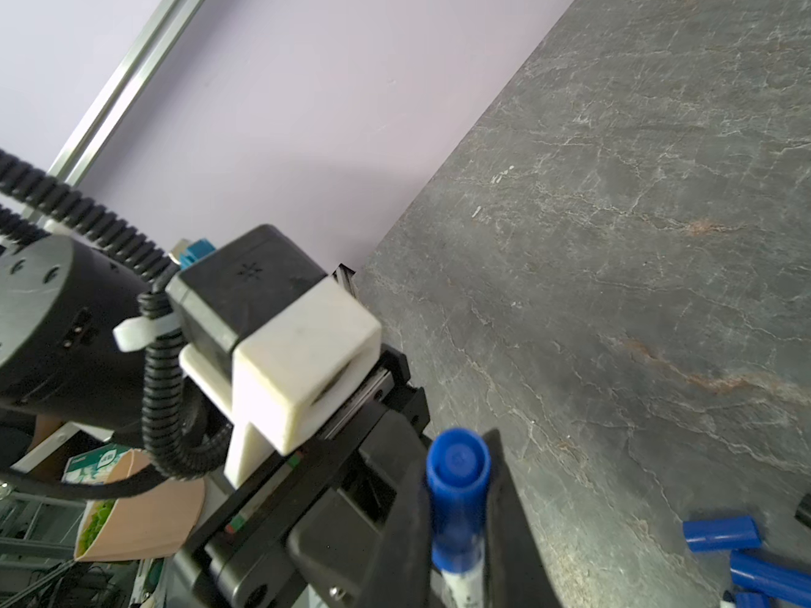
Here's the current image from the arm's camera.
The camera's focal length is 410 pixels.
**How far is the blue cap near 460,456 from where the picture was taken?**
About 8.3 cm

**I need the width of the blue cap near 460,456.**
About 1.0 cm

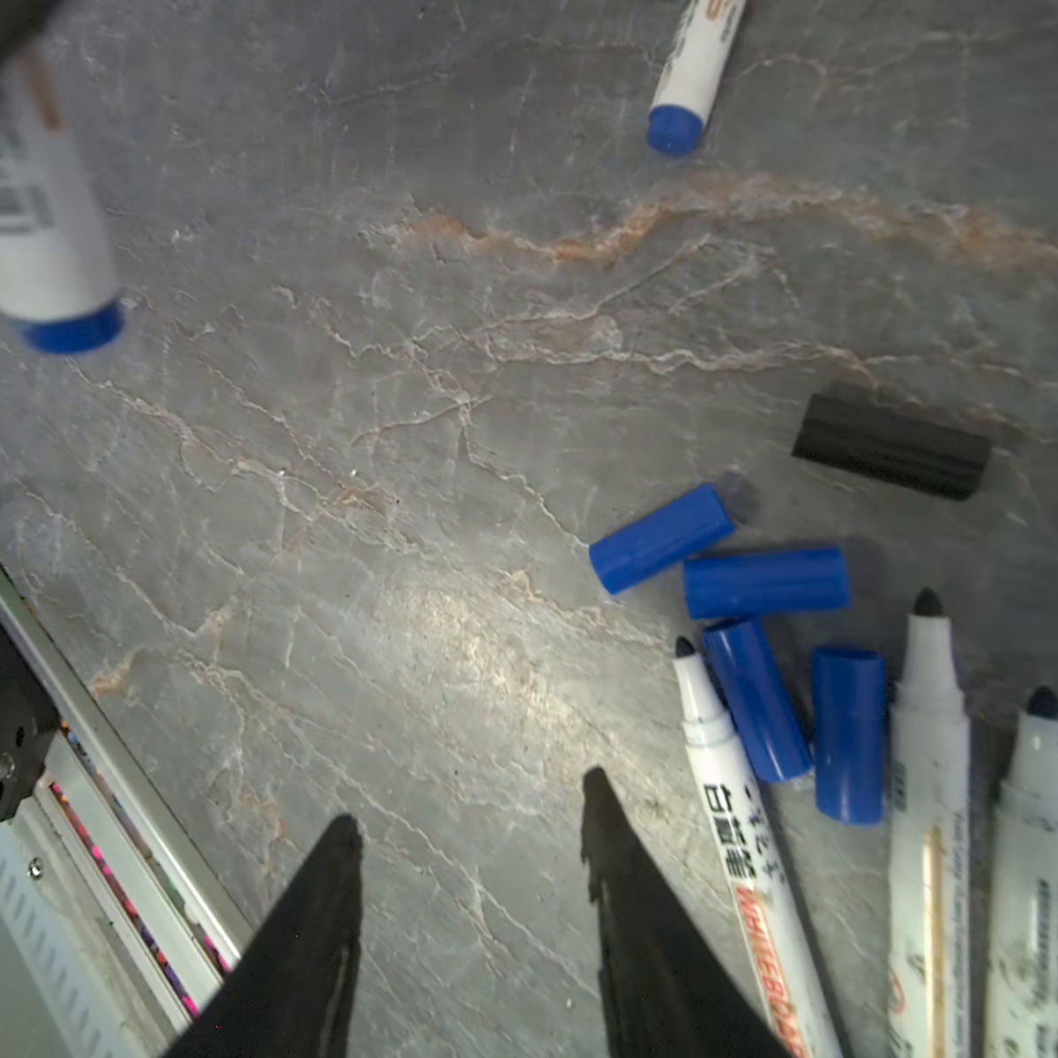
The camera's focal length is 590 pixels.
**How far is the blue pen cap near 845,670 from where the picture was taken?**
About 12.8 cm

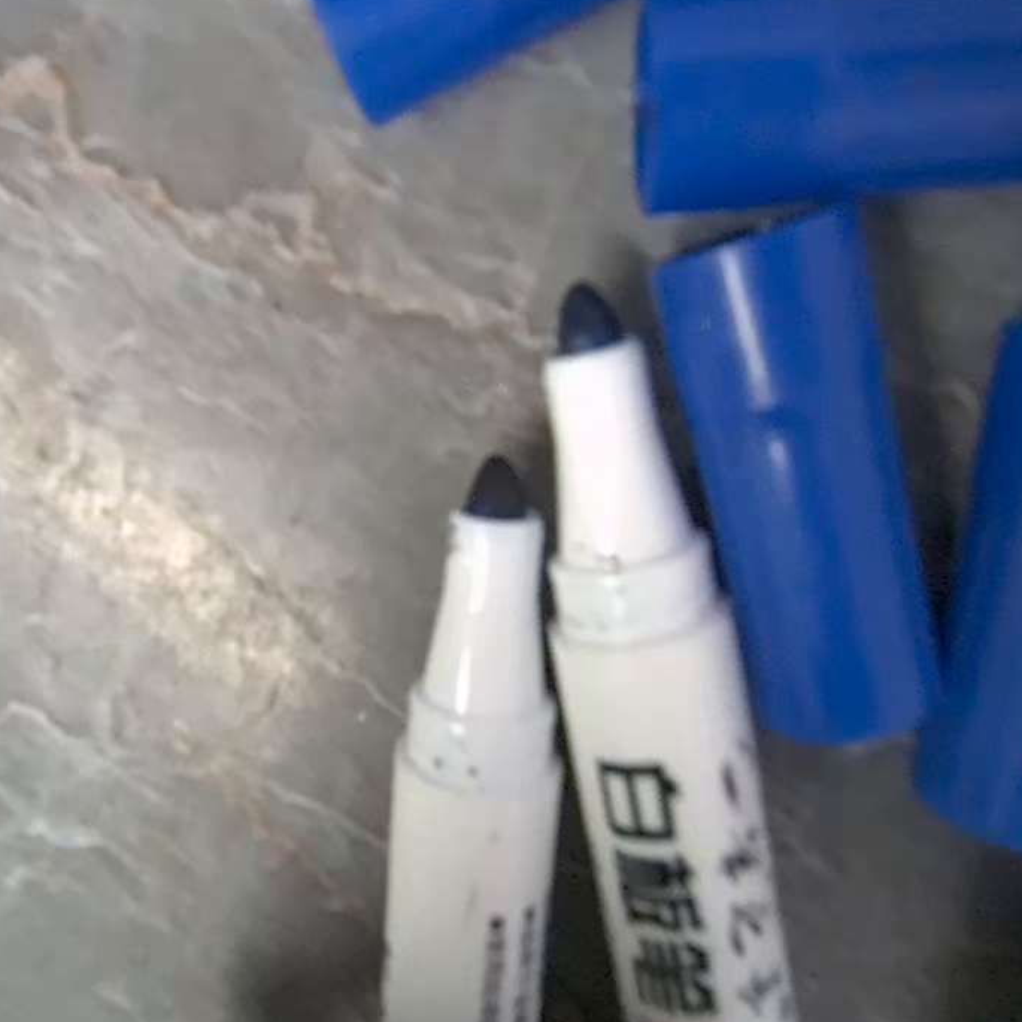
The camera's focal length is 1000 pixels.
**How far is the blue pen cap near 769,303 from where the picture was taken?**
About 6.5 cm

